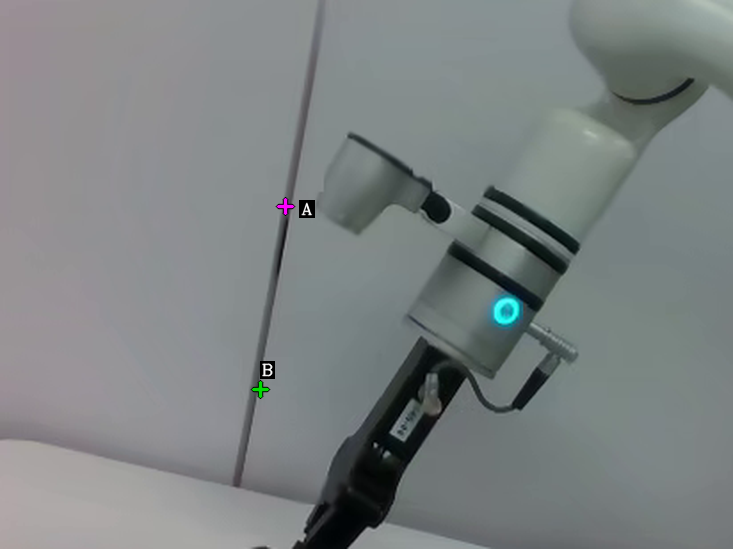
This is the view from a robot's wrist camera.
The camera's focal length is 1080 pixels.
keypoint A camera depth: 77.8 centimeters
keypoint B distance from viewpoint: 79.6 centimeters
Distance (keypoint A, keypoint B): 13.6 centimeters
